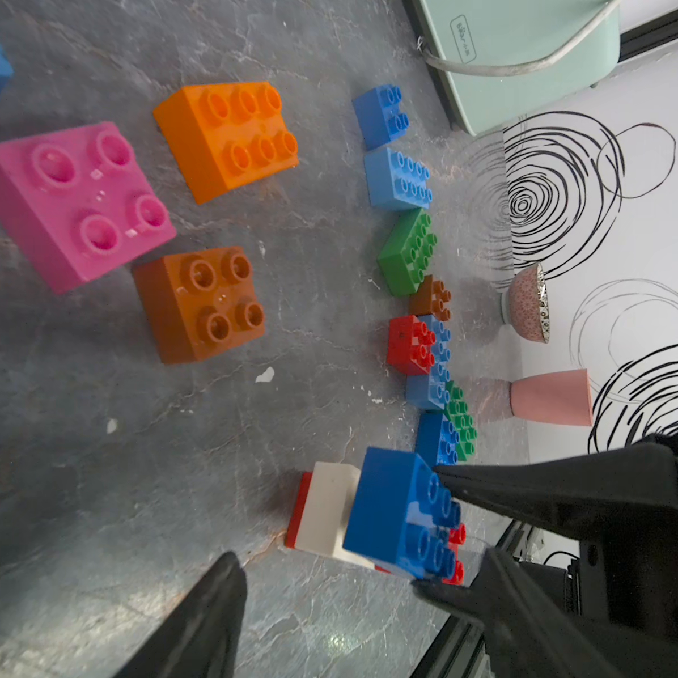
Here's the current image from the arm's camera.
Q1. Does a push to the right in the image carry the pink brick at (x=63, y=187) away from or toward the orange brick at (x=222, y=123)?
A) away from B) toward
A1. B) toward

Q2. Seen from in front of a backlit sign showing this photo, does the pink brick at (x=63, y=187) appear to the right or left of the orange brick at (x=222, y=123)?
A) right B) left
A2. B) left

